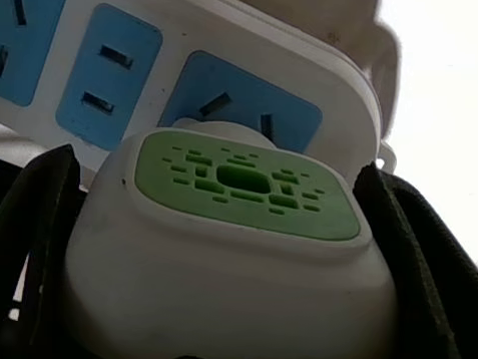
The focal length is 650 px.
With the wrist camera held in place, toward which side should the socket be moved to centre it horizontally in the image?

right

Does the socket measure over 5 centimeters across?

no

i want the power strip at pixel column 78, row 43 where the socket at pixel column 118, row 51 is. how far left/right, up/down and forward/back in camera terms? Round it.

right 1 centimeter, then down 0 centimeters, then back 0 centimeters

